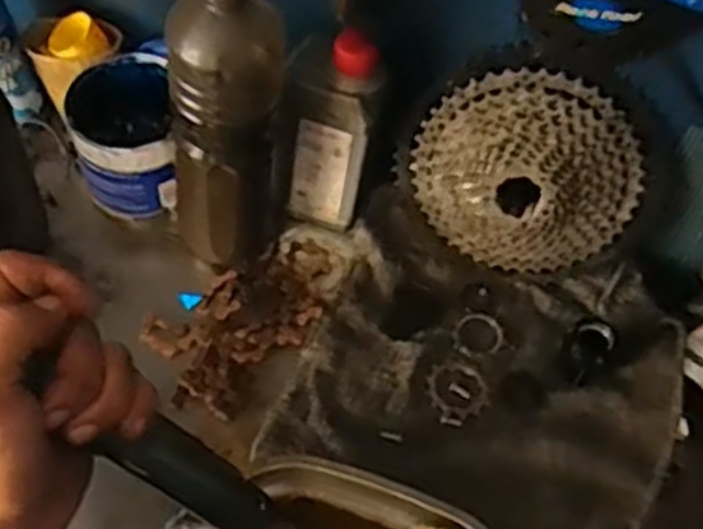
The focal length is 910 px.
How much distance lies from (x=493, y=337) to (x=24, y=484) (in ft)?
1.476

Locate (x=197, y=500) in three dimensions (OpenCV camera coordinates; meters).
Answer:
(-0.076, 0.117, 0.438)

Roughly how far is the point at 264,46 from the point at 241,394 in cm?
26.2

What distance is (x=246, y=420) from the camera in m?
0.668

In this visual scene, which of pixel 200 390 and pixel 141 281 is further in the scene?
pixel 141 281

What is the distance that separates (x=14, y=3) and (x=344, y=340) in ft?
1.259

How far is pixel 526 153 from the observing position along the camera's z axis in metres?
0.659

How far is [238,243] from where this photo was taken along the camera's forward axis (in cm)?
71.9

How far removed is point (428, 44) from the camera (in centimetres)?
65.6

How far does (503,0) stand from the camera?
621 millimetres

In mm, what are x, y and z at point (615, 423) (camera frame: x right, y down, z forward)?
(200, 121, 689)

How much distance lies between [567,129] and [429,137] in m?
0.101

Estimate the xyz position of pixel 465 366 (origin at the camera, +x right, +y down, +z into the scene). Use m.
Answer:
(0.089, 0.079, 0.706)

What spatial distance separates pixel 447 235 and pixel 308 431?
19.6 cm

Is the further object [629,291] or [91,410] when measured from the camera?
[629,291]

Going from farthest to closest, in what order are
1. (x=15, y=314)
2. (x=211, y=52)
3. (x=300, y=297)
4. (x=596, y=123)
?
(x=300, y=297), (x=596, y=123), (x=211, y=52), (x=15, y=314)

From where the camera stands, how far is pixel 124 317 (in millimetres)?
756

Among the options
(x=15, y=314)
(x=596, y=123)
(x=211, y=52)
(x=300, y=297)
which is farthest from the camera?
(x=300, y=297)

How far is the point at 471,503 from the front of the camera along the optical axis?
2.099 feet

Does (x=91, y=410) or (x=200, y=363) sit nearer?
(x=91, y=410)

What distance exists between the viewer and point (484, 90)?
2.173 ft

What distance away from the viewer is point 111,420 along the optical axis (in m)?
0.391

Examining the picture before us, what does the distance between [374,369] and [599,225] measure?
19.9 centimetres
